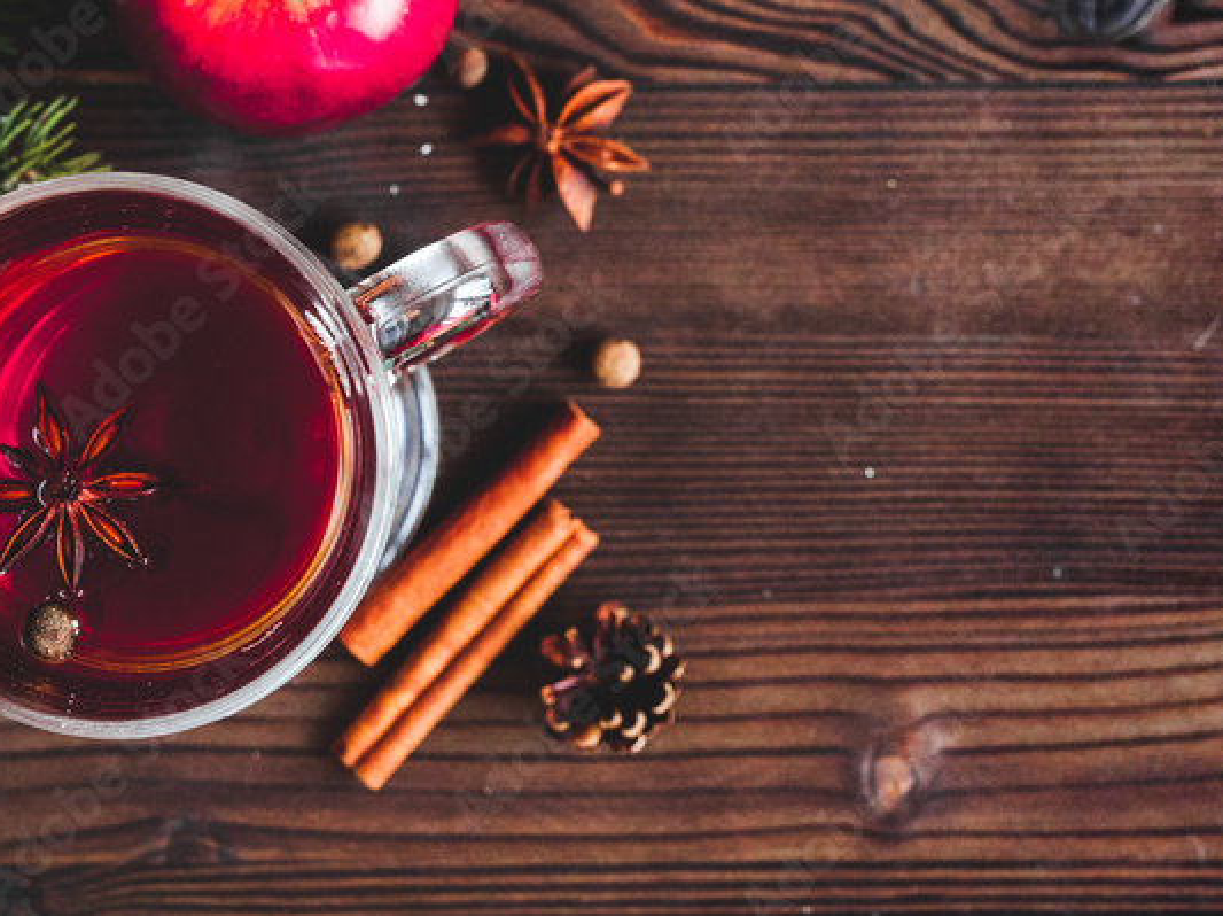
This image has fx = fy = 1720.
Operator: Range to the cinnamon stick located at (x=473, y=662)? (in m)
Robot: ~0.390 meters
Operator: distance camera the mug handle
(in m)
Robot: ~0.303 meters
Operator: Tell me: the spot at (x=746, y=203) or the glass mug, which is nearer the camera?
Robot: the glass mug
